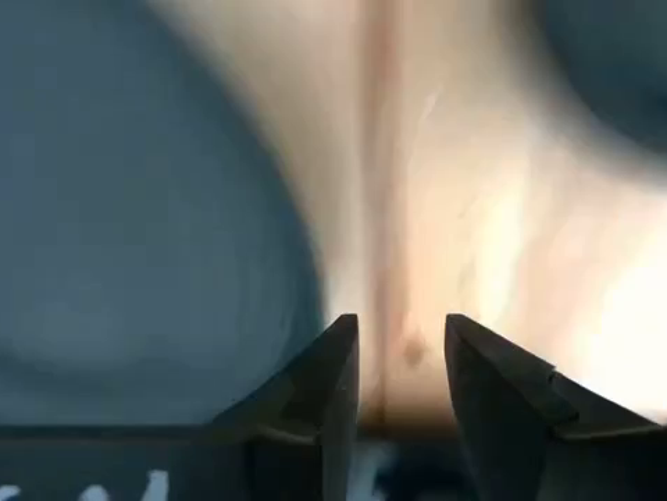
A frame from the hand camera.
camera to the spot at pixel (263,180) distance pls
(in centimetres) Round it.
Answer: 15 centimeters.
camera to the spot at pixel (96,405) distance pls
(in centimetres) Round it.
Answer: 22 centimeters.
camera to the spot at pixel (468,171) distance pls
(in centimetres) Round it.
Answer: 15 centimeters.
